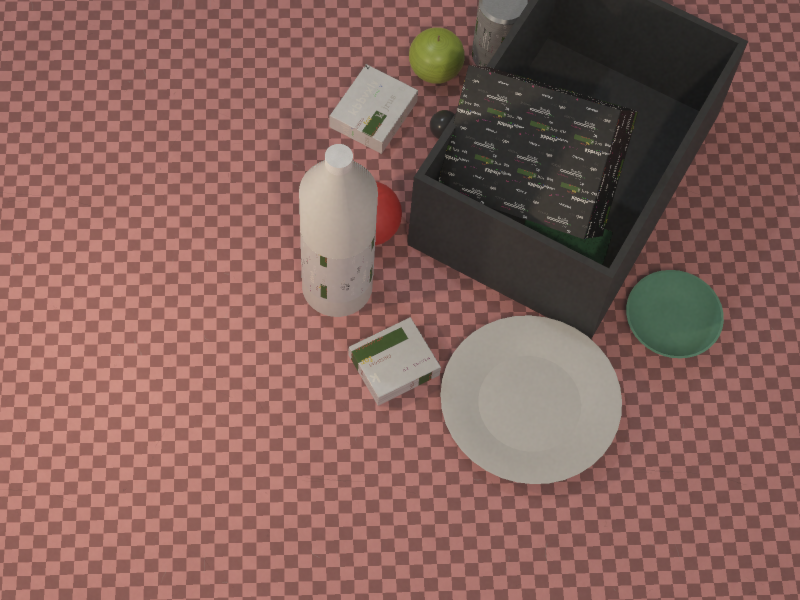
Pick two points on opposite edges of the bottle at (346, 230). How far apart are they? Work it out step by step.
True size ≈ 8.5 cm
Edges: (300, 230), (375, 230)
Size in pixels = 375 - 300 = 75 px
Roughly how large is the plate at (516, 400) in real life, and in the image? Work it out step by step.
True size ≈ 21.6 cm
Edges: (441, 400), (621, 400)
Size in pixels = 621 - 441 = 180 px
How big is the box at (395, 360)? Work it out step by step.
True size ≈ 8.9 cm
Edges: (361, 377), (426, 345)
Size in pixels = sqrt((426 - 361)^2 + (377 - 345)^2) = 72 px
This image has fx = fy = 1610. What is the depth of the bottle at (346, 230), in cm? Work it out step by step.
Distance from the camera = focal length * true size / size in pixels = 1610 * 8.5 / 75 = 182.5 cm
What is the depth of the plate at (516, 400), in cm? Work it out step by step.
Distance from the camera = focal length * true size / size in pixels = 1610 * 21.6 / 180 = 193.2 cm
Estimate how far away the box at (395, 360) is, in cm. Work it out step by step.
Distance from the camera = focal length * true size / size in pixels = 1610 * 8.9 / 72 = 199.0 cm
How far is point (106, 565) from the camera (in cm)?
184.2
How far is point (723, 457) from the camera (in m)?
1.930
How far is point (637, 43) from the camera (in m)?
2.090
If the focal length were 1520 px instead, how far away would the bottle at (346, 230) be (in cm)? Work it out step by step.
Distance from the camera = focal length * true size / size in pixels = 1520 * 8.5 / 75 = 172.3 cm
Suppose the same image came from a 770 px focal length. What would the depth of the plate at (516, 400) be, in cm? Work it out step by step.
Distance from the camera = focal length * true size / size in pixels = 770 * 21.6 / 180 = 92.4 cm
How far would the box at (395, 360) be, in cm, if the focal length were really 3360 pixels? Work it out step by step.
Distance from the camera = focal length * true size / size in pixels = 3360 * 8.9 / 72 = 415.3 cm
